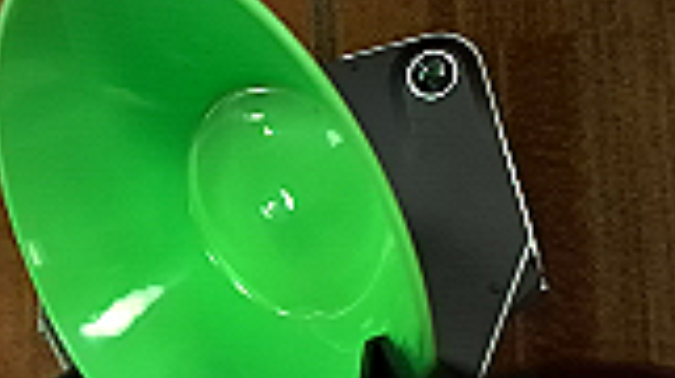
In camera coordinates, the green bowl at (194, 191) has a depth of 18cm.
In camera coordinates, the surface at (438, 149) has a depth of 41cm.
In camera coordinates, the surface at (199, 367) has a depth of 17cm.
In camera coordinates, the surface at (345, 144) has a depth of 14cm.
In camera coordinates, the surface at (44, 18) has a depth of 12cm.
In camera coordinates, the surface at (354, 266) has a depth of 15cm.
